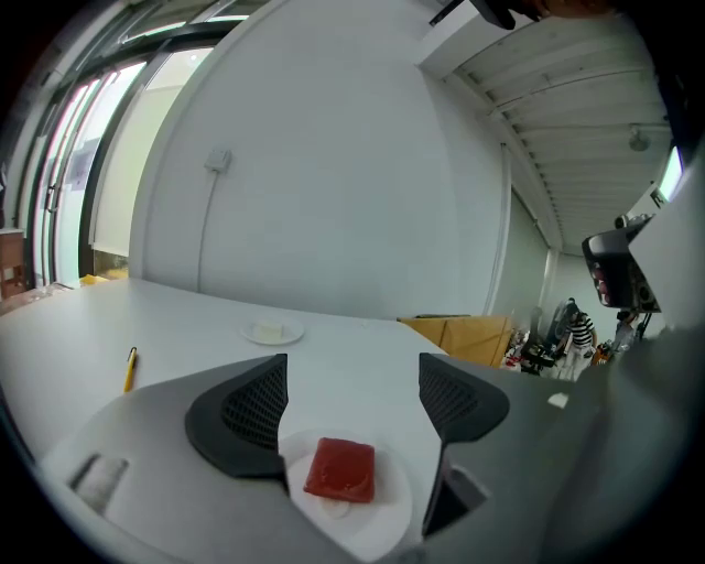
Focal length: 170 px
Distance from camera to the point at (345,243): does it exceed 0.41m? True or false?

true

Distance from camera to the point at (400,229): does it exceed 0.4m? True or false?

true

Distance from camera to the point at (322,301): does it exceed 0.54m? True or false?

true

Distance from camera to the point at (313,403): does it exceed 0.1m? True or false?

true

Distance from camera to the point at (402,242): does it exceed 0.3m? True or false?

true

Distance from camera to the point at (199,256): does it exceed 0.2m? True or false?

true

